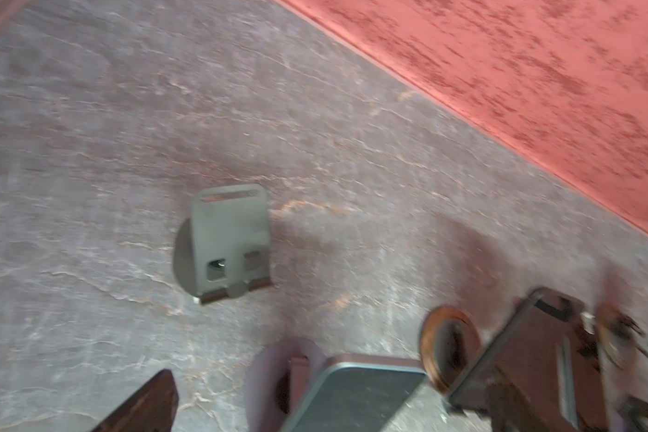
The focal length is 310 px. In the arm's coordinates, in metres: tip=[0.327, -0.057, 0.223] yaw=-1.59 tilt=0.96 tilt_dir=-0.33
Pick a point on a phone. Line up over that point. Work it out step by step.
Phone: pixel (361, 388)
Going straight down, the gripper lands at: (228, 368)
Gap right in the image ≈ 0.059 m
Gap up in the image ≈ -0.009 m
Image right, in the arm's axes = (cos(yaw), sin(yaw)) = (cos(-1.59), sin(-1.59)) = (-0.019, -1.000)
Image up, in the arm's axes = (-sin(yaw), cos(yaw)) = (1.000, -0.019)
Move = gap right × image right + gap up × image up = 0.059 × (-0.019, -1.000) + (-0.009) × (1.000, -0.019) = (-0.010, -0.059) m
Goal = tip + move = (0.327, -0.057) + (-0.010, -0.059) = (0.317, -0.116) m
Distance to move = √((-0.010)² + (-0.059)²) = 0.060 m
Lined up already (within 0.02 m)? 0.060 ≥ 0.02, so no
